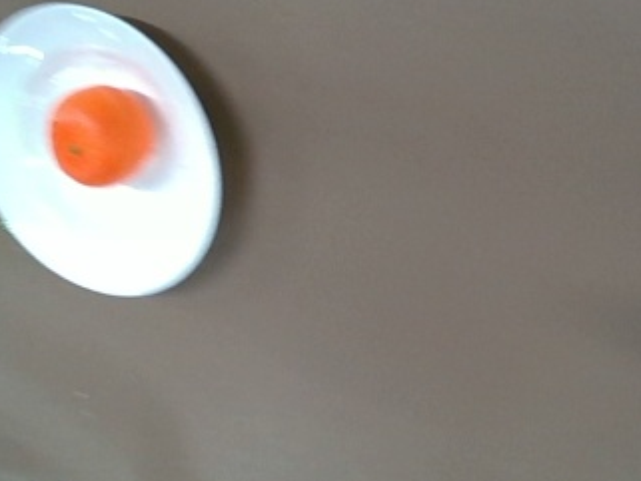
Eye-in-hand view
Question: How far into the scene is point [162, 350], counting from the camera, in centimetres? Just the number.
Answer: 67.3

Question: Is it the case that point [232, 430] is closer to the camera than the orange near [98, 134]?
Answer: Nope.

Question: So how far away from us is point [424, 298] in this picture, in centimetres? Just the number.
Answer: 55.1

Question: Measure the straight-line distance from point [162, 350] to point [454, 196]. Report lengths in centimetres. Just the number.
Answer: 30.2

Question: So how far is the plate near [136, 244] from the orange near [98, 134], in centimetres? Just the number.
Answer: 11.1

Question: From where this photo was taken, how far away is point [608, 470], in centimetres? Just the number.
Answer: 53.9

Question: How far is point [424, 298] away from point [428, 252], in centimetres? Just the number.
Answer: 3.6

